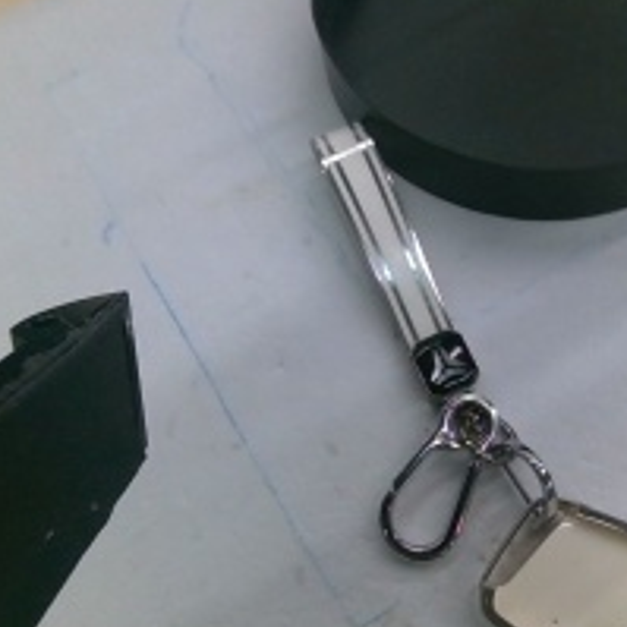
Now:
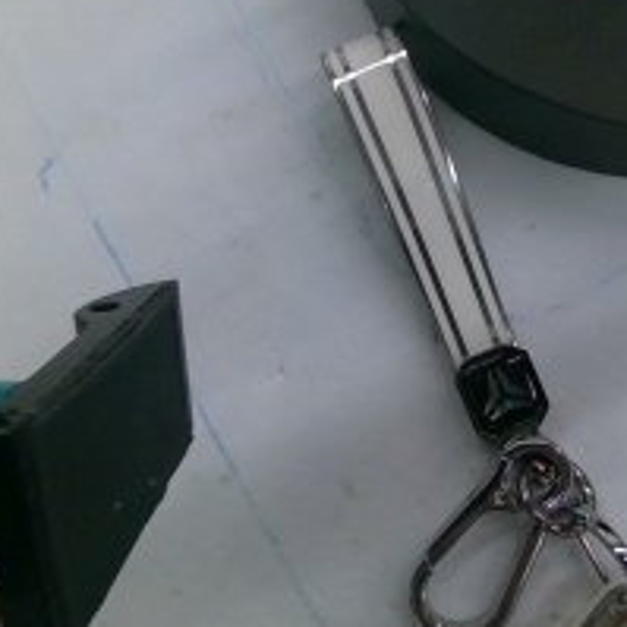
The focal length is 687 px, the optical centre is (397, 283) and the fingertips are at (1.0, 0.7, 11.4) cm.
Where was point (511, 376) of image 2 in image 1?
[451, 352]
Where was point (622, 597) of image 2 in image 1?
[539, 509]
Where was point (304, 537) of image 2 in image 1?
[297, 487]
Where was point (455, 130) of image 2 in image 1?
[411, 198]
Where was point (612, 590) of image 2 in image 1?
[533, 505]
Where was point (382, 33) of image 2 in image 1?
[353, 125]
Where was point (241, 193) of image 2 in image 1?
[251, 241]
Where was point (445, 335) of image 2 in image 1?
[403, 331]
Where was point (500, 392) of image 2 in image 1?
[443, 364]
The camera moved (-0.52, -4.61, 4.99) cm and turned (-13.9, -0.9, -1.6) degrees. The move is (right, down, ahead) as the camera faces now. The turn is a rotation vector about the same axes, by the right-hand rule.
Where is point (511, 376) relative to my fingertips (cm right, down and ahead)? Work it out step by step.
Same point in image 1: (451, 352)
Lens distortion: small
With the camera's turn undone = (451, 352) rotated by (13.9, 0.9, 1.6) degrees = (463, 186)
Parallax in y = 186 - 376 = -190 px
Pixels from centre = 186 - 283 = -97 px
Depth = (focal length * move down - pixels from centre * move ahead) / parallax = (687 * (-4.61) - (-97) * 4.99) / (-190) = (-3167.07 - (-484.03)) / (-190) = -2683.04 / (-190) = 14.1 cm
Right of the camera = (x - centre x) * depth / focal length = (511 - 397) * 14.1 / 687 = 2.3 cm
Down from the camera = (y - centre y) * depth / focal length = (376 - 283) * 14.1 / 687 = 1.9 cm
From the fingertips = (right, down, depth) - fingertips = (2.3, 1.9, 14.1) - (1.0, 0.7, 11.4) = (1.3, 1.2, 2.7) cm
Is that point where the fingertips would close? no
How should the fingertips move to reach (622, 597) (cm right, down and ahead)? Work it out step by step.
Same point in image 1: (539, 509)
Lens distortion: small
With the camera's turn undone = (539, 509) rotated by (13.9, 0.9, 1.6) degrees = (539, 339)
Parallax in y = 339 - 597 = -258 px
Pixels from centre = 339 - 283 = 56 px
Depth = (focal length * move down - pixels from centre * move ahead) / parallax = (687 * (-4.61) - 56 * 4.99) / (-258) = (-3167.07 - 279.44) / (-258) = -3446.51 / (-258) = 13.4 cm
Right of the camera = (x - centre x) * depth / focal length = (622 - 397) * 13.4 / 687 = 4.4 cm
Down from the camera = (y - centre y) * depth / focal length = (597 - 283) * 13.4 / 687 = 6.1 cm
From the fingertips = (right, down, depth) - fingertips = (4.4, 6.1, 13.4) - (1.0, 0.7, 11.4) = (3.4, 5.4, 2.0) cm
Is that point where the fingertips would close? no
